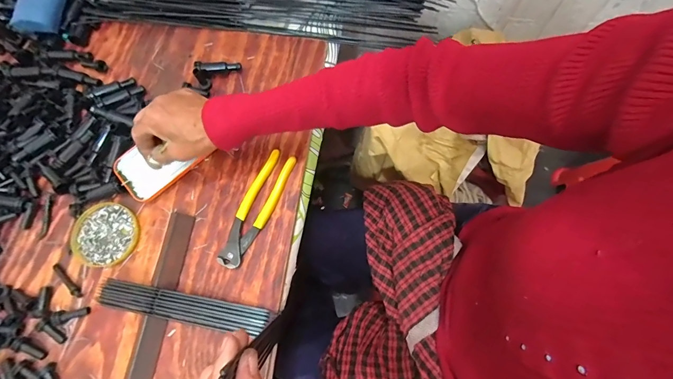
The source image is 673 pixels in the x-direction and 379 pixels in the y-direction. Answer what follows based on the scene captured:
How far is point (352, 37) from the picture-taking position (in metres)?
0.545

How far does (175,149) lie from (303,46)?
25.3 centimetres

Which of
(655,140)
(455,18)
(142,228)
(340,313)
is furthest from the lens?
(340,313)

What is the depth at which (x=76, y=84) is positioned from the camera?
500mm

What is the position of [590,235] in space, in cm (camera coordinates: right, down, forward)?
(15.4, 2.8, 19.9)

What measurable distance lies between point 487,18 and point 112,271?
2.698ft

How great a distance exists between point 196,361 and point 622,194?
44.8 cm

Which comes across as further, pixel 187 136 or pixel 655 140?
pixel 187 136

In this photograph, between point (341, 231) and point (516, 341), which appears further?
point (341, 231)

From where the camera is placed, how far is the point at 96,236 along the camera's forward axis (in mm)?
443

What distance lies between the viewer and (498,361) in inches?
12.10

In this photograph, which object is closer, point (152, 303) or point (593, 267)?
point (593, 267)

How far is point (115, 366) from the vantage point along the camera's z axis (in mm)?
407

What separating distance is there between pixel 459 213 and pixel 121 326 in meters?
0.552

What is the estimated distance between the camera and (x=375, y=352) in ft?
1.761

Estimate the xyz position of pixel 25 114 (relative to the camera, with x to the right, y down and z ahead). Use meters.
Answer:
(-0.447, -0.108, 0.472)

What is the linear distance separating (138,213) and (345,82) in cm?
33.5

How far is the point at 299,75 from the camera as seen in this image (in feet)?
1.677

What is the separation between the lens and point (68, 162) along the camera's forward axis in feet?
1.533

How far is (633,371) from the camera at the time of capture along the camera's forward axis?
0.555ft

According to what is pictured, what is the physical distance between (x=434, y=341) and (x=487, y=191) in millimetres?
541

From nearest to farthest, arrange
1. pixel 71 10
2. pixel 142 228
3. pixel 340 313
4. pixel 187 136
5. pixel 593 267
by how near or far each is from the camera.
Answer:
pixel 593 267 → pixel 187 136 → pixel 142 228 → pixel 71 10 → pixel 340 313

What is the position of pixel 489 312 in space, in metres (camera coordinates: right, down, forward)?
(0.160, 0.128, 0.344)
